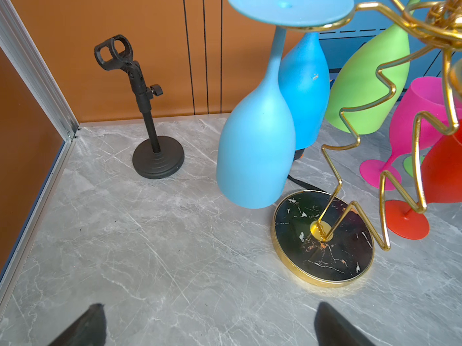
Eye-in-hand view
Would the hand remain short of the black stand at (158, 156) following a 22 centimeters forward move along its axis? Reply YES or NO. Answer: YES.
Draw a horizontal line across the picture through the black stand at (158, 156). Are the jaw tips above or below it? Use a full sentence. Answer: In the picture, the jaw tips are below the black stand at (158, 156).
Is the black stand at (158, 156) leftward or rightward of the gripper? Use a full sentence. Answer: The black stand at (158, 156) is positioned to the gripper's left.
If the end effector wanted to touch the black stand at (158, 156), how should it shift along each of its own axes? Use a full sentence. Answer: The hand-frame displacement from the fingertips to the black stand at (158, 156) is 11.3 centimeters to the left, 6.5 centimeters down and 38.3 centimeters forward.
